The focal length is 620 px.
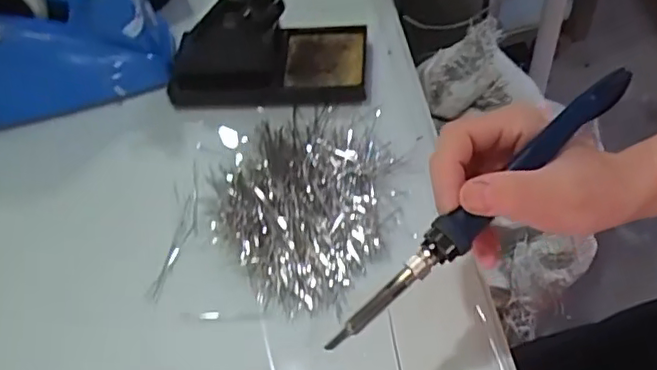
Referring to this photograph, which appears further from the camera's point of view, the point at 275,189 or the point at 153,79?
the point at 153,79

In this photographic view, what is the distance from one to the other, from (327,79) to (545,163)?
0.230 m

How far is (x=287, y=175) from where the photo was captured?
446 mm

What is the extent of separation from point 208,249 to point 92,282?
0.076m

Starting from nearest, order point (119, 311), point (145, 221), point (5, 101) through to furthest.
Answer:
point (119, 311) → point (145, 221) → point (5, 101)

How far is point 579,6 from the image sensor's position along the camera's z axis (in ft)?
5.112

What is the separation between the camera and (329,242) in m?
0.418

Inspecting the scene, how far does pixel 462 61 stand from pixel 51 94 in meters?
0.683

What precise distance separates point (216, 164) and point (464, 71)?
0.649 metres

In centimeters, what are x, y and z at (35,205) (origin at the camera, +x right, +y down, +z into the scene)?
(-20.7, 1.5, 45.4)

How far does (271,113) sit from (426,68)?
1.820 ft

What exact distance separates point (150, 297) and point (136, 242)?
0.151 feet

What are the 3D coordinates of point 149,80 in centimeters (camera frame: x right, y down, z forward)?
(-14.9, -8.7, 53.1)

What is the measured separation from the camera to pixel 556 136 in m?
0.321

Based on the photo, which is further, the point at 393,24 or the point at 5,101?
the point at 393,24

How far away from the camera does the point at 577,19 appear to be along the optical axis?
1546 millimetres

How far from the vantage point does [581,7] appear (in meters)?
1.562

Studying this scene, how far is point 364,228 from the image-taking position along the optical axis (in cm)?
42.2

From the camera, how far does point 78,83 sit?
1.687 ft

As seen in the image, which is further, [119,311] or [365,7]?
[365,7]

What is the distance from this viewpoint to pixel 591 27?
5.169 feet

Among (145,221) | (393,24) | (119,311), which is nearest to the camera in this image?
(119,311)

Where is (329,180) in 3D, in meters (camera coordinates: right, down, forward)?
(0.001, -0.003, 0.449)
